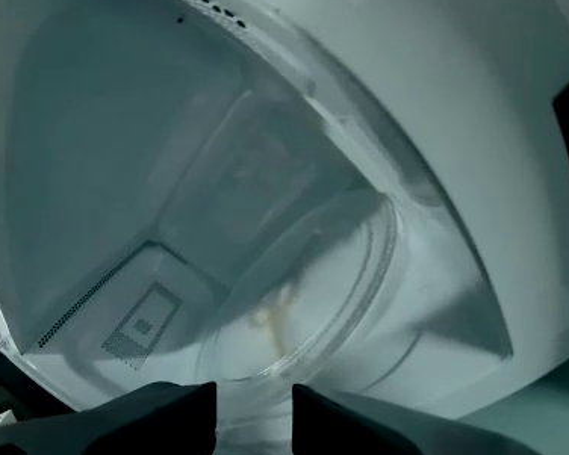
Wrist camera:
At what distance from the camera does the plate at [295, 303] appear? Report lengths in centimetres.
19.0 cm

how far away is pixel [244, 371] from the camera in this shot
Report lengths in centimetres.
17.1 cm

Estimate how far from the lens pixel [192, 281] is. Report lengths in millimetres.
354 mm

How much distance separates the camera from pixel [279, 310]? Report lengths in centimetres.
20.1 cm

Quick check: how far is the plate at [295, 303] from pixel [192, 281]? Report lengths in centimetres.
23.3 cm

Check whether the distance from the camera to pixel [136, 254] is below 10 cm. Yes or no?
no

